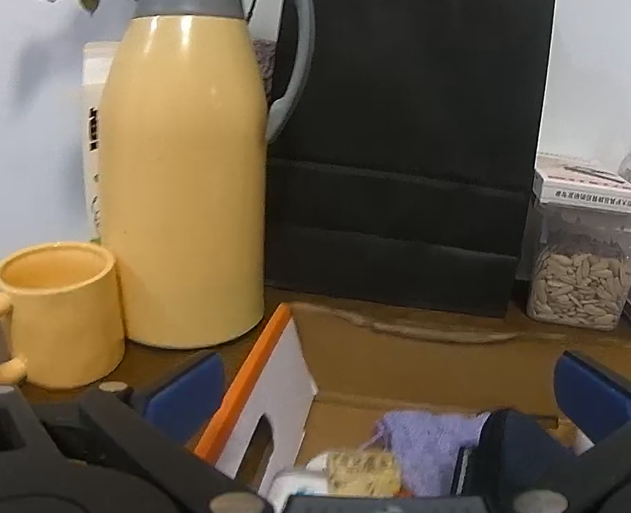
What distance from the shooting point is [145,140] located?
0.342m

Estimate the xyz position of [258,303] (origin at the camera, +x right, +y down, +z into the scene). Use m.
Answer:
(-0.049, 0.039, 0.436)

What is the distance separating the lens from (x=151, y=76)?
0.334m

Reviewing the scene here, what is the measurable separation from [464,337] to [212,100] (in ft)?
0.759

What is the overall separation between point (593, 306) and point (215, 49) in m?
0.402

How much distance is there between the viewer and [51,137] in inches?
25.93

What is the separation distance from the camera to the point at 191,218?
36.4cm

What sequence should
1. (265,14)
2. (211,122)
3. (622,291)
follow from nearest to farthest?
(211,122) < (622,291) < (265,14)

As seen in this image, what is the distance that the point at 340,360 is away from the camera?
33.1 centimetres

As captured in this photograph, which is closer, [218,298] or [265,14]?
[218,298]

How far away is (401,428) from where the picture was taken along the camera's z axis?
275 mm

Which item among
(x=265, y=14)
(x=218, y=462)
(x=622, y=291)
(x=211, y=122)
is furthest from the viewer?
(x=265, y=14)

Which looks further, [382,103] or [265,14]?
[265,14]

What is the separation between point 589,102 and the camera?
0.497 metres

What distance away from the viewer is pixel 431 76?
43.0cm

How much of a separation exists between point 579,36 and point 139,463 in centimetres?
57.7

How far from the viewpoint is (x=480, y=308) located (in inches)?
18.64

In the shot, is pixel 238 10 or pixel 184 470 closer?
pixel 184 470

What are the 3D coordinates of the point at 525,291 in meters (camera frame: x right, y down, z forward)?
(0.223, 0.039, 0.519)

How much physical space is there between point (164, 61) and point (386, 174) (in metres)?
0.226

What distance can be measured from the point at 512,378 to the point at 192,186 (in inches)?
9.98

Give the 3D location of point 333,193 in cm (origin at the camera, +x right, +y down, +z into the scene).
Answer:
(1.6, -5.9, 48.1)

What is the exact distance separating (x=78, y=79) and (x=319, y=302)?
1.474 ft
